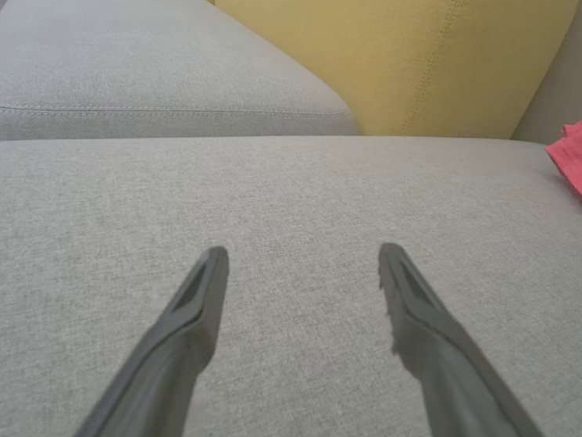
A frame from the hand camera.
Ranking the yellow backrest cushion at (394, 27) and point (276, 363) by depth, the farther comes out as the yellow backrest cushion at (394, 27).
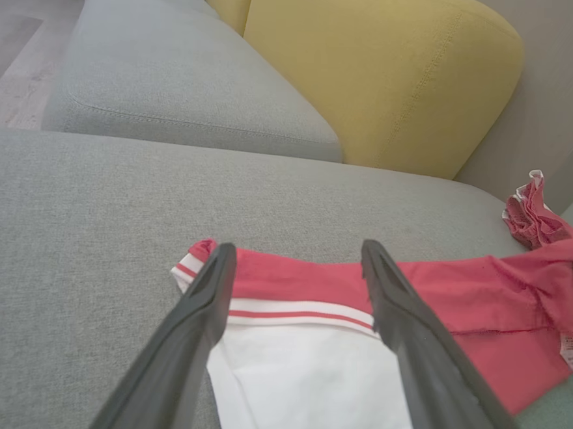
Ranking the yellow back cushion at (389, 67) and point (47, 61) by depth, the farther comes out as point (47, 61).
